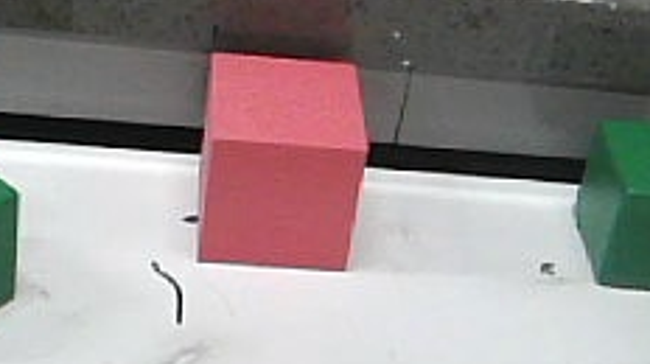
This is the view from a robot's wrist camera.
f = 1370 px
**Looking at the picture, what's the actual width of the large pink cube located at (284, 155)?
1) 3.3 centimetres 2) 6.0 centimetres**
2)

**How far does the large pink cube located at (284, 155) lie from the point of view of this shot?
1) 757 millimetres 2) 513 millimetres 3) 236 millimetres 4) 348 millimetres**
2)

